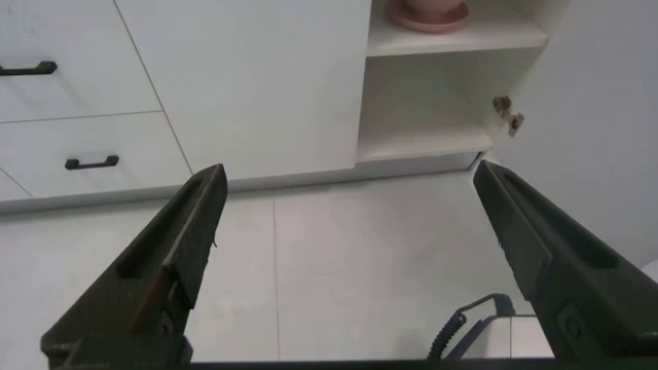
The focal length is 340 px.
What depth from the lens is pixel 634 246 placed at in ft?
1.862

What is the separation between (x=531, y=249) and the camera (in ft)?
0.306

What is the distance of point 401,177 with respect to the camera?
0.989 meters

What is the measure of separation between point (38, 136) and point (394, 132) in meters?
0.794

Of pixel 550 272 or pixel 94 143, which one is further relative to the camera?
pixel 94 143

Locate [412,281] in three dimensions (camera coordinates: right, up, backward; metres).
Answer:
(0.200, -0.210, -0.788)

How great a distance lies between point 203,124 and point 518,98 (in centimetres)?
70.6

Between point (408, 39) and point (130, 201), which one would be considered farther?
point (130, 201)

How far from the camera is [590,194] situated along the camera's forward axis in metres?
0.633

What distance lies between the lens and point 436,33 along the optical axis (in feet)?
2.187

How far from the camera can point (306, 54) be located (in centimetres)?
60.4

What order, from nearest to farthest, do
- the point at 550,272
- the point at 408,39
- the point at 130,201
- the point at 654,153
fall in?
the point at 550,272 → the point at 654,153 → the point at 408,39 → the point at 130,201

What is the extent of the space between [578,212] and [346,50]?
1.819 feet

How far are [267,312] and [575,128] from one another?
72.5 cm

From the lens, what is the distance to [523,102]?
2.496 ft

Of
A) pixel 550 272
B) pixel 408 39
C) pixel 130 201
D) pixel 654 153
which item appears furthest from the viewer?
pixel 130 201

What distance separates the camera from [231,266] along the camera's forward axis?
0.798 m

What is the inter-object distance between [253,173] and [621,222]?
74.0 centimetres

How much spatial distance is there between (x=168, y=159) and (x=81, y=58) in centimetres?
25.4

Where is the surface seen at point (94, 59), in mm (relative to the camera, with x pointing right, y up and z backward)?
(-386, 220, -553)

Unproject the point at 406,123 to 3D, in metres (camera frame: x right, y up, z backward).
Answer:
(0.221, 0.187, -0.936)

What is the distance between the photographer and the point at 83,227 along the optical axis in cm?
85.9

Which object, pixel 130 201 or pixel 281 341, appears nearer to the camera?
pixel 281 341
